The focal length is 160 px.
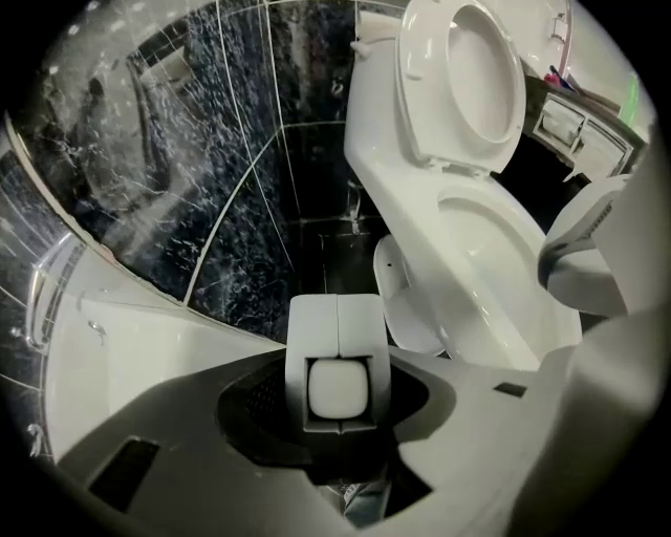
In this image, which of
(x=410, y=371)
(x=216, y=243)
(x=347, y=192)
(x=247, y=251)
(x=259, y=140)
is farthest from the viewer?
(x=347, y=192)

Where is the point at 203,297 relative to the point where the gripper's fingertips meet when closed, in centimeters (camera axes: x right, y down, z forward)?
(-11.8, -2.7, 0.3)

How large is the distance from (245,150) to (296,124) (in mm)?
353

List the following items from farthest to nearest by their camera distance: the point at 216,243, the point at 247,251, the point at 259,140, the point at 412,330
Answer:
the point at 412,330, the point at 259,140, the point at 247,251, the point at 216,243

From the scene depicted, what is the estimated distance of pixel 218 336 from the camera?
13.0 centimetres

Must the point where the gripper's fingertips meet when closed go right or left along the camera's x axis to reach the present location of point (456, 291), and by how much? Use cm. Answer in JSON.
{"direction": "right", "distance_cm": 12.5}

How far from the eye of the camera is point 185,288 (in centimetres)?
9.2

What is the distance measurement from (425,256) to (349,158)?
0.34 m

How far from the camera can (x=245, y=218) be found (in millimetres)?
198

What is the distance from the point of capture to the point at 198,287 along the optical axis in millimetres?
108

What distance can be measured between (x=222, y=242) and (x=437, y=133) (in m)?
0.37

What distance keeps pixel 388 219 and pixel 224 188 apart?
23.1 cm

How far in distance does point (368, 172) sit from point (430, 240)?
0.651 ft

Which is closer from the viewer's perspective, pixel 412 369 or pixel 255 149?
pixel 412 369

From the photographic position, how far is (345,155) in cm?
40.5

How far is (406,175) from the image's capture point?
26.2 cm

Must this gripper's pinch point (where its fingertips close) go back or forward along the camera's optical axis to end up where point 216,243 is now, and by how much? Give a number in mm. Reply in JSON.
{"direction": "forward", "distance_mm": 25}

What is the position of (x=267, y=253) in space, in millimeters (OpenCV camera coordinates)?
(-119, -25, 281)

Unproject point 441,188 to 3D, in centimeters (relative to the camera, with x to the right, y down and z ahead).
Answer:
(20.7, -14.8, 24.6)

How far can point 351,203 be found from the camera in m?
0.69

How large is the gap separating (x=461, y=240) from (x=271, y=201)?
0.48 m

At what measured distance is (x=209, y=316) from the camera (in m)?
0.12

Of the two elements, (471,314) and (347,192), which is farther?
(347,192)

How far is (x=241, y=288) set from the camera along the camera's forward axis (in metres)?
0.18

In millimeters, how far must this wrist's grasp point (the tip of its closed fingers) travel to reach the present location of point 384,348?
37

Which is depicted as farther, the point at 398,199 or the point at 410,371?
the point at 398,199

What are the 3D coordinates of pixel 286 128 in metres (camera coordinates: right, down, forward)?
(-0.146, -0.445, 0.403)
